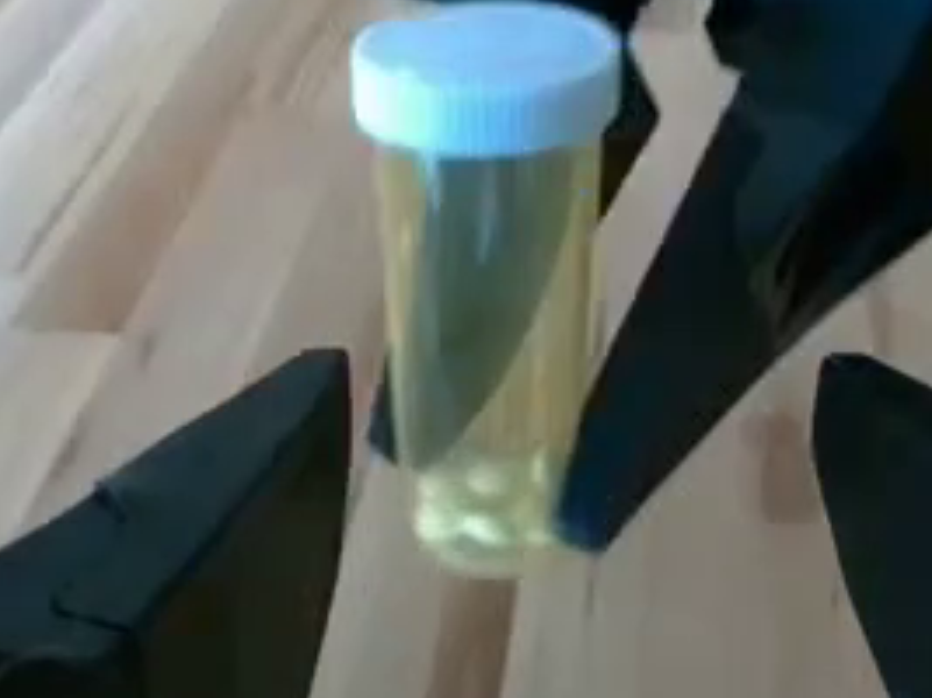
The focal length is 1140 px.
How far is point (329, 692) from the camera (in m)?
0.26
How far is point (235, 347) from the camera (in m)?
0.34
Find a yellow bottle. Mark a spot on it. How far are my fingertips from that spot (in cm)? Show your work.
Where the fingertips would meet: at (607, 409), depth: about 11.0 cm
Yellow bottle: at (483, 82), depth: about 11.6 cm
Ahead = object depth - fingertip depth = 11.6 - 11.0 = 0.6 cm
Right of the fingertips: about -1.2 cm
Down from the fingertips: about -3.2 cm
Distance = sqrt(ahead^2 + right^2 + down^2) = sqrt(0.6^2 + (-1.2)^2 + (-3.2)^2) = 3.5 cm
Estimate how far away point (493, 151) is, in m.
0.12
